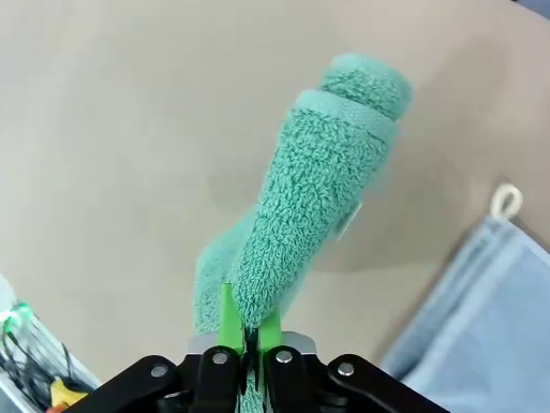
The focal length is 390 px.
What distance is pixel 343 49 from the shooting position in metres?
0.319

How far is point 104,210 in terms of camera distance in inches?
17.03

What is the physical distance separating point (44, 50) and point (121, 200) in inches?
10.94

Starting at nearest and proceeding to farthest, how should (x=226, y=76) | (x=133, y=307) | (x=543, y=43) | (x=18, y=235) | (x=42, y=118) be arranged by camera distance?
1. (x=543, y=43)
2. (x=226, y=76)
3. (x=133, y=307)
4. (x=42, y=118)
5. (x=18, y=235)

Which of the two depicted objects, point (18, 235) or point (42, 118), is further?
point (18, 235)

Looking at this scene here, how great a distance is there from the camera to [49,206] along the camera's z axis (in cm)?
47.4

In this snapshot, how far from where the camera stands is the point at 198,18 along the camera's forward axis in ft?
1.213

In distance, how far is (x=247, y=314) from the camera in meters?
0.127

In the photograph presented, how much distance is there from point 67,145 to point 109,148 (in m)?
0.085

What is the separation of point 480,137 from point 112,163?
38.4cm

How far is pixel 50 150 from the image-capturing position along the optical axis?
0.466 m

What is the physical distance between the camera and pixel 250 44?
0.351 metres

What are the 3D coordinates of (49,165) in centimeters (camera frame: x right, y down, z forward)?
(-30.8, -5.5, 46.9)

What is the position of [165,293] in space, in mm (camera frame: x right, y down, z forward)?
(-119, 96, 407)

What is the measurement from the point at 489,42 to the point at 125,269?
0.441m

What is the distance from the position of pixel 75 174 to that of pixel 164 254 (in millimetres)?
170

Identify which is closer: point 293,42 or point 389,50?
point 389,50

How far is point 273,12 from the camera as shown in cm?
34.0

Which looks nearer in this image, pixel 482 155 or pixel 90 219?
pixel 482 155

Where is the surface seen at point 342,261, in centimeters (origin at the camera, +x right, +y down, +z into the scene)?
(5.9, 4.8, 33.4)

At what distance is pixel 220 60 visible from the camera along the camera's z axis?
14.31 inches

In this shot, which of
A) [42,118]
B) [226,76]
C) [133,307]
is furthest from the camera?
[42,118]

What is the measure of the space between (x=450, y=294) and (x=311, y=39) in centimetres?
25.1
